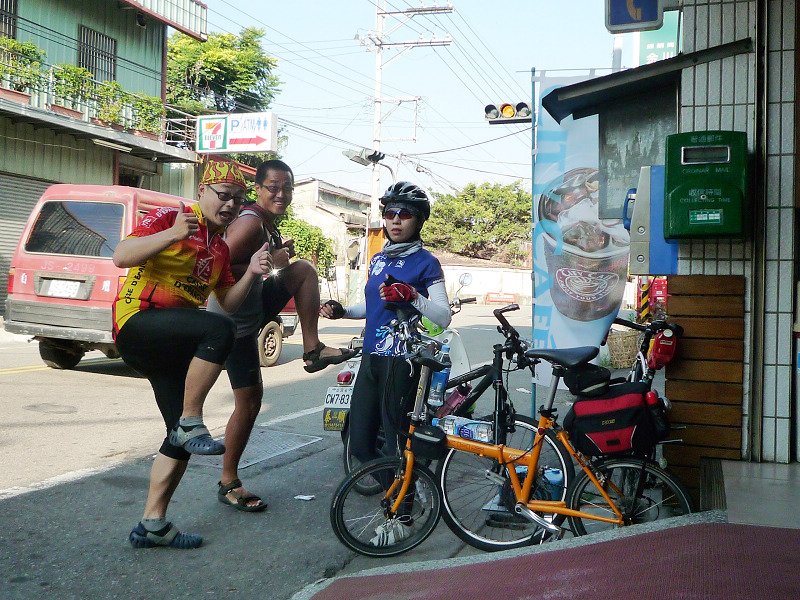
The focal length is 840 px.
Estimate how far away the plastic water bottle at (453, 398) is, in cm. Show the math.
Opposite edges: (437, 409), (474, 409)
True size ≈ 24.5 cm
Apparent size = 474 - 437 = 37 px
Depth = focal length · true size / apparent size = 840 · 24.5 / 37 = 556.2 cm
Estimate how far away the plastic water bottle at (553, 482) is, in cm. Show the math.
Opposite edges: (553, 467), (553, 500)
True size ≈ 17.2 cm
Apparent size = 500 - 467 = 33 px
Depth = focal length · true size / apparent size = 840 · 17.2 / 33 = 437.8 cm
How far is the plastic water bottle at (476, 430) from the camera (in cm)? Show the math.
Opposite edges: (459, 429), (493, 433)
True size ≈ 18.5 cm
Apparent size = √((493 - 459)² + (433 - 429)²) = 34 px
Depth = focal length · true size / apparent size = 840 · 18.5 / 34 = 457.1 cm
